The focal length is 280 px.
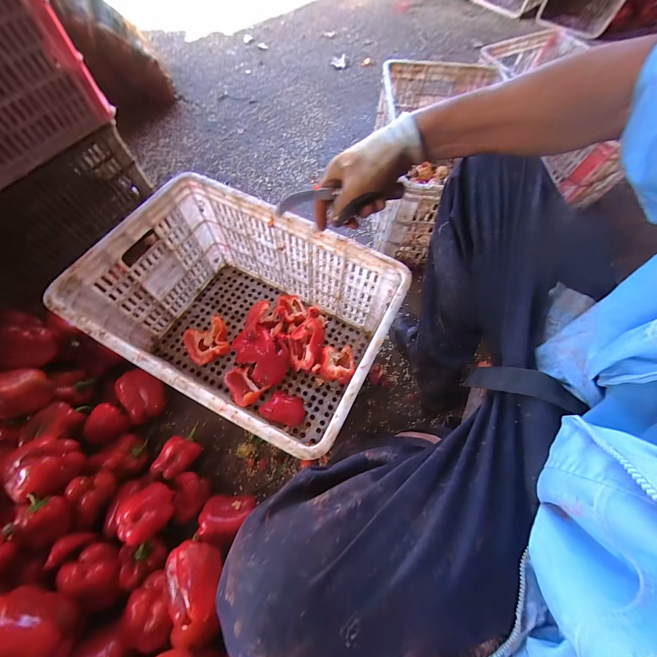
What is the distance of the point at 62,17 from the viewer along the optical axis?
751 millimetres

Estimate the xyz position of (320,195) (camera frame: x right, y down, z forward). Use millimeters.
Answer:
(-12, -185, 387)

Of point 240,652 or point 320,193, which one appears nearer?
point 240,652

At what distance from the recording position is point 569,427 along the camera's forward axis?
0.24 meters

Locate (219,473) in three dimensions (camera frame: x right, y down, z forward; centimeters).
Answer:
(-23.0, 30.6, 58.6)

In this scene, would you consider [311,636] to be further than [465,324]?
No

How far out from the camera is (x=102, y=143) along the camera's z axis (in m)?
0.60

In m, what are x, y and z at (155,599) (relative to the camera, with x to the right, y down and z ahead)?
(-0.277, 0.434, 0.445)

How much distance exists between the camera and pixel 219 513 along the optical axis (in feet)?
1.66

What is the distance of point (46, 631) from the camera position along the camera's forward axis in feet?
1.27

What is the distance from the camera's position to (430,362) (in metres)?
0.57

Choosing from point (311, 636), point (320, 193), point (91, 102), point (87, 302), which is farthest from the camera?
point (91, 102)

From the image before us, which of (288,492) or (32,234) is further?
(32,234)

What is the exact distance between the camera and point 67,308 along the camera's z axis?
434mm

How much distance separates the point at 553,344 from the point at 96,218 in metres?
0.94

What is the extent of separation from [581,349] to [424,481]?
9.58 inches

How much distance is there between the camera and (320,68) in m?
0.88

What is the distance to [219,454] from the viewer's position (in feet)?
1.96

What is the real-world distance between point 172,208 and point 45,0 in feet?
1.15

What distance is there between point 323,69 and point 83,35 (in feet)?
2.21

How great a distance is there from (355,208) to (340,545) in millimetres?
396

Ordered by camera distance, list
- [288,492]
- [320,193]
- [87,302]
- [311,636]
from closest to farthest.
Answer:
[311,636], [288,492], [320,193], [87,302]

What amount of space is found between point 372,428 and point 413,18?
3.858 ft
